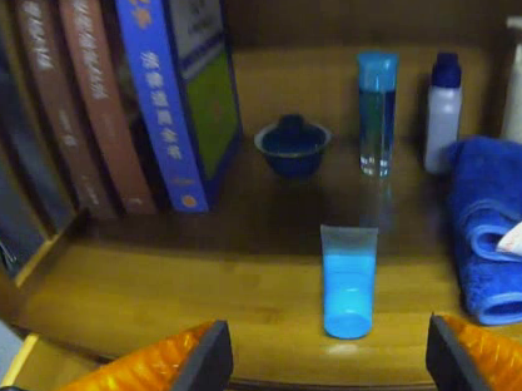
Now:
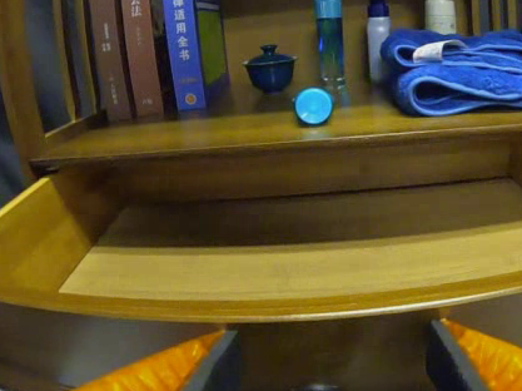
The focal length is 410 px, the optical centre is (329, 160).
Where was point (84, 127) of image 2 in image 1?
[64, 243]
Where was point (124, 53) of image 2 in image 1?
[94, 144]
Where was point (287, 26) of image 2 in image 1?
[321, 67]
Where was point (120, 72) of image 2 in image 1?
[94, 169]
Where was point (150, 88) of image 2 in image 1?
[136, 187]
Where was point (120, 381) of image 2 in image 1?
on the gripper
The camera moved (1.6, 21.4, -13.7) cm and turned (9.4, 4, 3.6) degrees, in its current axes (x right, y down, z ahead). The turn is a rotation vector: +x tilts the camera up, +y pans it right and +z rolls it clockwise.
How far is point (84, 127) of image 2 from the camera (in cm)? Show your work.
Match in image 1: (64, 243)
Lens distortion: too large to triangulate
Depth ~ 44.1 cm
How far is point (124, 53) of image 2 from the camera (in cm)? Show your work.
Match in image 1: (94, 144)
Lens distortion: too large to triangulate
Depth ~ 46.8 cm
